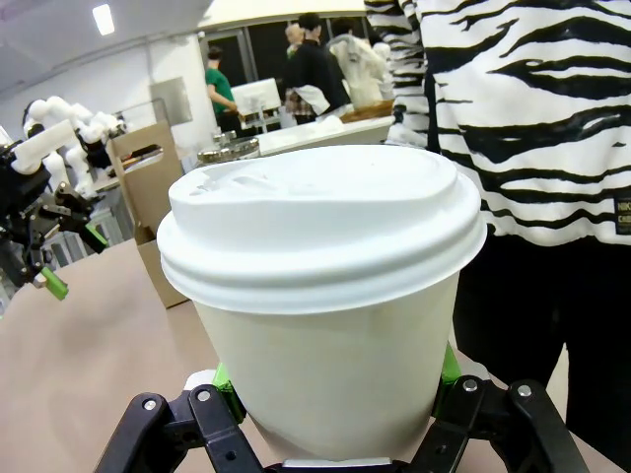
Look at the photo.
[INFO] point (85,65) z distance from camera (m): 4.58
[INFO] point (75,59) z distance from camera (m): 4.33
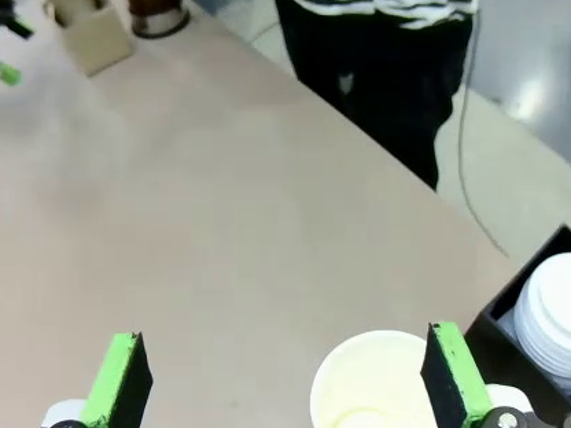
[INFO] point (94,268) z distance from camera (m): 0.51
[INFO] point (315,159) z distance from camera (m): 0.58
